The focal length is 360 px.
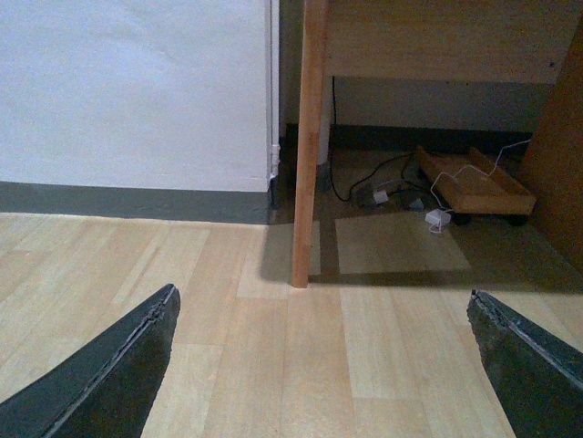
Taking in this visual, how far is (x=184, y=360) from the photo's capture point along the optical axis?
690 millimetres

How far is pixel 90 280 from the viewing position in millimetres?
876

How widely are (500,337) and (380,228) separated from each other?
1.039 m

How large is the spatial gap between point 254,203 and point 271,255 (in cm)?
15.6

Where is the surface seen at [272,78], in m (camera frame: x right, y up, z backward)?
(-0.044, 0.354, -0.879)

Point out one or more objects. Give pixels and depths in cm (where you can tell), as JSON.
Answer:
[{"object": "light wooden table leg", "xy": [305, 164], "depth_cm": 69.8}, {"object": "white wall", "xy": [137, 82]}]

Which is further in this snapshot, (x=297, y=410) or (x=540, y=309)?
(x=540, y=309)

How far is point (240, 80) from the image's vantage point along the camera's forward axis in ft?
2.854

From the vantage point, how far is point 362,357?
0.705 metres

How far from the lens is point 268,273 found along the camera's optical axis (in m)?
0.918

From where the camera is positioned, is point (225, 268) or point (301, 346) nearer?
point (301, 346)

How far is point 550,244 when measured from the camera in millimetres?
1056

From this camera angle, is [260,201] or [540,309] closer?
[540,309]

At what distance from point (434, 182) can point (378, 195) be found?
20.9 cm

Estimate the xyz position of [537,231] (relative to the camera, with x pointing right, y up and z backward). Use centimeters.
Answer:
(76.4, -2.2, -111.5)

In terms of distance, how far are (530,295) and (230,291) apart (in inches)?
28.57

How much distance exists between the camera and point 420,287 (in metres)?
0.884

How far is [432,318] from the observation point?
0.796 m
